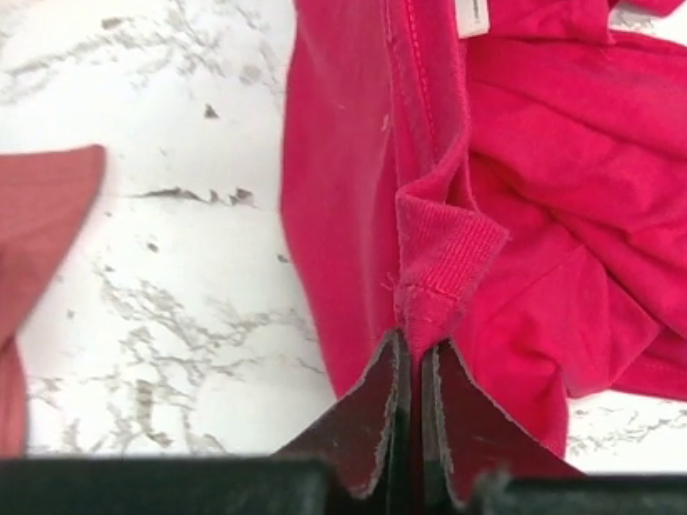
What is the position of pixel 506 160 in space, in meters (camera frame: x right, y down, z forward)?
(0.074, -0.044, 0.289)

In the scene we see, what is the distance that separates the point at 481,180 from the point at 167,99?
205mm

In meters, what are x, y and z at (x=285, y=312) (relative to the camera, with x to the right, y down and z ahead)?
(-0.029, 0.029, 0.351)

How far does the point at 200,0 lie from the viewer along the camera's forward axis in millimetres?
417

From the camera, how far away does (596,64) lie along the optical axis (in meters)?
0.308

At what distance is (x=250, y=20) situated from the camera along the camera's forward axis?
40.3cm

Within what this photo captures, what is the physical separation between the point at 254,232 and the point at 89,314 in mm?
105

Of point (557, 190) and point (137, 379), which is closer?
point (557, 190)

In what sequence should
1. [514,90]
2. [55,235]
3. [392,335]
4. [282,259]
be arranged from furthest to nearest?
[55,235] > [282,259] > [514,90] > [392,335]

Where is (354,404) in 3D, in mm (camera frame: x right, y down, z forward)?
(2, 22, 98)

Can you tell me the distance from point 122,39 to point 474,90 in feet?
0.785

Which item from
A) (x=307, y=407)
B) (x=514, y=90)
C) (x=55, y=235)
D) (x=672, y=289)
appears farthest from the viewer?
(x=55, y=235)

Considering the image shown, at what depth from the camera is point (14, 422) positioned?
0.371m

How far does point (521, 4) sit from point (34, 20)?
0.316m

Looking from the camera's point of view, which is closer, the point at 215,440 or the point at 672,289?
the point at 672,289

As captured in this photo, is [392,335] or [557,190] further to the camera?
[557,190]

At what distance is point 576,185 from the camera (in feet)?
0.947

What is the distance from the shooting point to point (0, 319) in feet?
1.263

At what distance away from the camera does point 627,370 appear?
0.286 m

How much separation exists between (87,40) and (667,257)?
36.9 cm

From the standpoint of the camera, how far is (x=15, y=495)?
0.036m

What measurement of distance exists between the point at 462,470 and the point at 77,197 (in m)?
0.373

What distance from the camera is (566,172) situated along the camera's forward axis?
289mm
